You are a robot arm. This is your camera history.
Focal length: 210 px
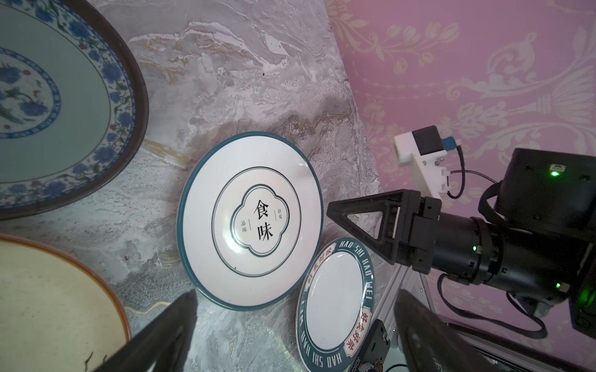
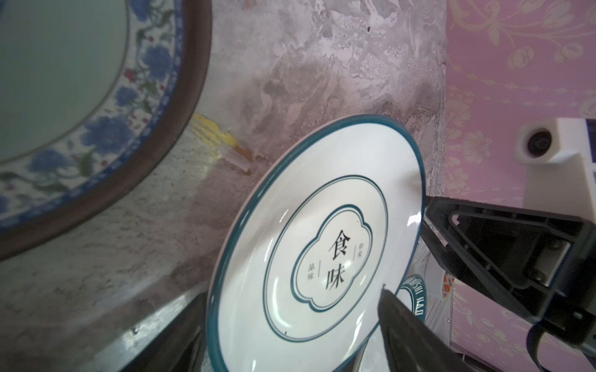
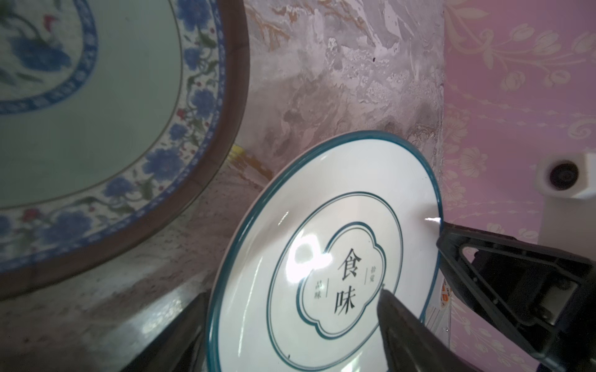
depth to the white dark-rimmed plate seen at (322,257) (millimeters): 137
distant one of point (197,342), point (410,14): point (410,14)
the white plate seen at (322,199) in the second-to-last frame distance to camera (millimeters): 128
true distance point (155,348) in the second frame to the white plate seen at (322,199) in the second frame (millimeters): 95
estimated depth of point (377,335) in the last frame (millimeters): 172
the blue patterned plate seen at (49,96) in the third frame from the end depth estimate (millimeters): 144
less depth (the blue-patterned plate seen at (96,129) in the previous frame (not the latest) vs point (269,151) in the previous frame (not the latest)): blue-patterned plate seen at (96,129) in the previous frame (not the latest)
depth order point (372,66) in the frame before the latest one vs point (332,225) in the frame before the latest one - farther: point (372,66) in the frame before the latest one
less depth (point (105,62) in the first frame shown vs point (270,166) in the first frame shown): point (105,62) in the first frame shown
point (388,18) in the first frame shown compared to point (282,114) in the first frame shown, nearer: point (282,114) in the first frame shown
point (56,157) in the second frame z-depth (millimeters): 65
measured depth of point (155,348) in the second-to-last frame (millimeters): 63
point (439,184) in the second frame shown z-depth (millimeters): 325
